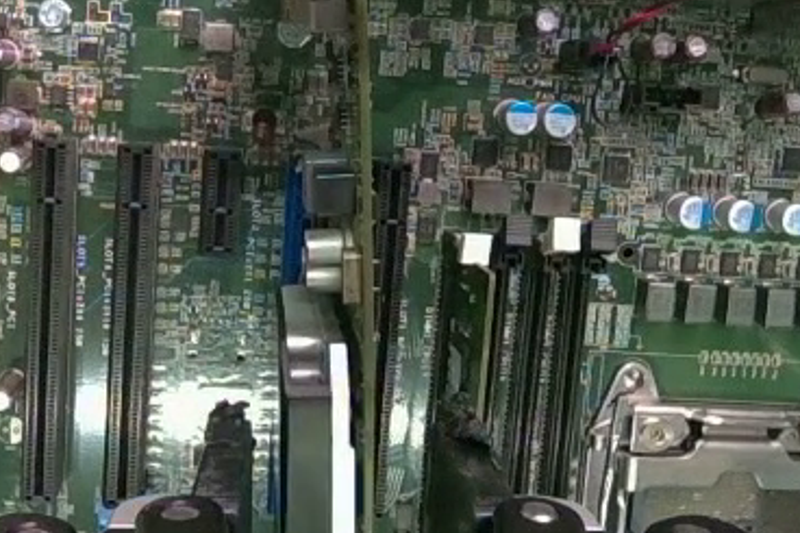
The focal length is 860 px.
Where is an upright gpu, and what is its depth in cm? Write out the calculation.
Location: (314, 514)
Opposite edges: (283, 481), (355, 481)
Size in the image = 355 - 283 = 72 px
Physical size ≈ 1.3 cm
Distance = focal length * physical size / size in the image = 860 * 1.3 / 72 = 15.5 cm
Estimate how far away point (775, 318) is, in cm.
21.5
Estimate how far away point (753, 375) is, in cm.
22.1
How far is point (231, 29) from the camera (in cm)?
20.8
